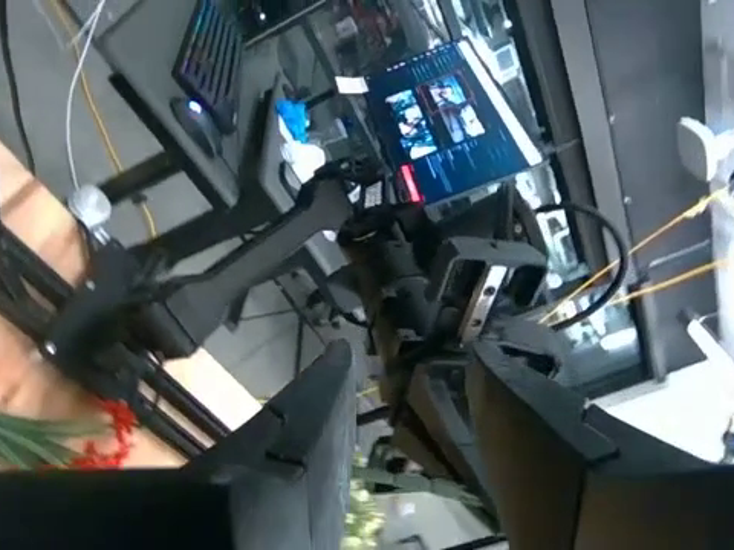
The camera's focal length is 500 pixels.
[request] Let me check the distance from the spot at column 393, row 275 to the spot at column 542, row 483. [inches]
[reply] 10.0
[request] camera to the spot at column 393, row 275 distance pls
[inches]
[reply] 12.7
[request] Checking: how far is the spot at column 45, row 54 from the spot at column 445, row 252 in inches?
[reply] 92.6
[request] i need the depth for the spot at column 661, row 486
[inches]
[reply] 1.8
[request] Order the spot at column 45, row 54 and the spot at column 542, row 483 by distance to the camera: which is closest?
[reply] spot at column 542, row 483
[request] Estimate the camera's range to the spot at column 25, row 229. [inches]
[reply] 22.1
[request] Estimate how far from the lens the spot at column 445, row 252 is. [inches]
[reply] 9.5
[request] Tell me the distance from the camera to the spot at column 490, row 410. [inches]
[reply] 3.5
